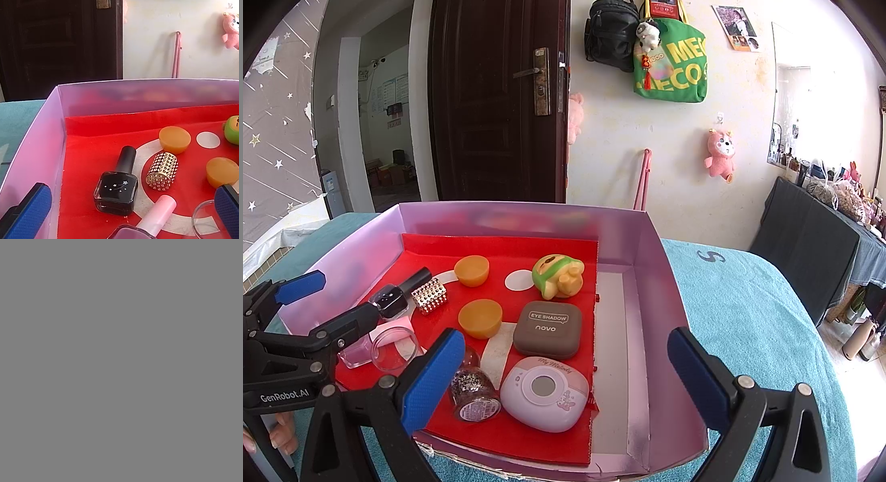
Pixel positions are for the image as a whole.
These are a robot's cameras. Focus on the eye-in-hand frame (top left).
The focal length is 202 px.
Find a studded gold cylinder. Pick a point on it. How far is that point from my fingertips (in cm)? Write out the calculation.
Where the fingertips would meet: at (131, 180), depth ≈ 13.1 cm
Studded gold cylinder: at (162, 172), depth ≈ 17.5 cm
Forward = object depth − fingertip depth = 17.5 − 13.1 = 4.4 cm
Right of the fingertips ≈ 2.8 cm
Down from the fingertips ≈ 0.4 cm
Straight-line distance = √(forward² + right² + down²) = √(4.4² + 2.8² + 0.4²) = 5.2 cm
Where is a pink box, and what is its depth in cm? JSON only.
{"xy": [26, 145], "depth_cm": 13.9}
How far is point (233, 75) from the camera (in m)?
1.257
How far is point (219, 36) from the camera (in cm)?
110.0
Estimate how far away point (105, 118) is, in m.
0.243
